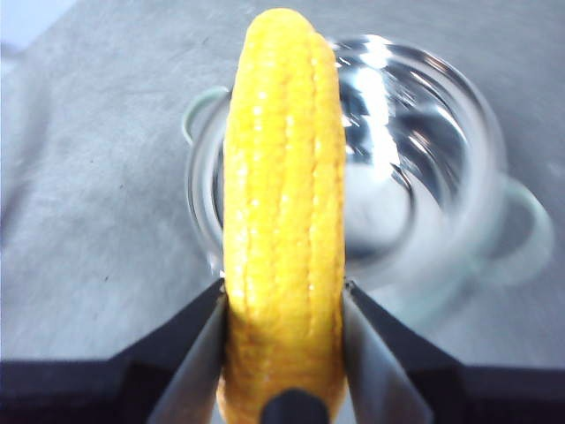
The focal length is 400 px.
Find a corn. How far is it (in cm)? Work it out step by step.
Position in the image: (283, 202)
Opposite edges: (223, 215), (342, 215)
Size in pixels = 342 - 223 = 119 px
Actual size ≈ 3.4 cm
Depth = focal length × actual size / size in pixels = 400 × 3.4 / 119 = 11.4 cm
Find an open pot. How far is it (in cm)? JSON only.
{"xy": [414, 177], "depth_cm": 38.3}
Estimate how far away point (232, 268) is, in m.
0.112
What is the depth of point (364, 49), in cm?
31.0
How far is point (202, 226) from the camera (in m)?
0.303
